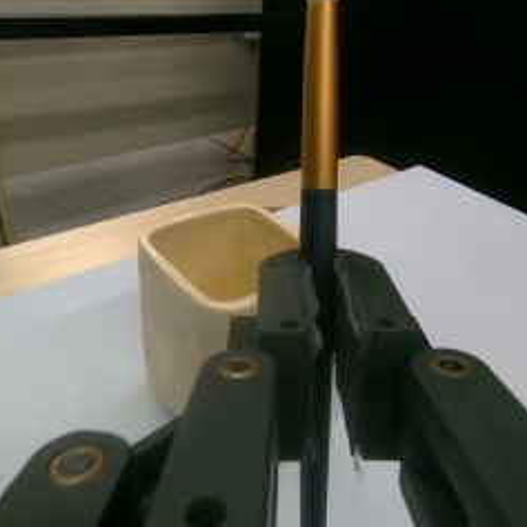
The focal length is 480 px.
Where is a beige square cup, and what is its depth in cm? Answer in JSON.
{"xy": [203, 252], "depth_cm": 28.7}
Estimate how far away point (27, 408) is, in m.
0.283
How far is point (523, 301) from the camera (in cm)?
42.9
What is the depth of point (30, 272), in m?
0.417
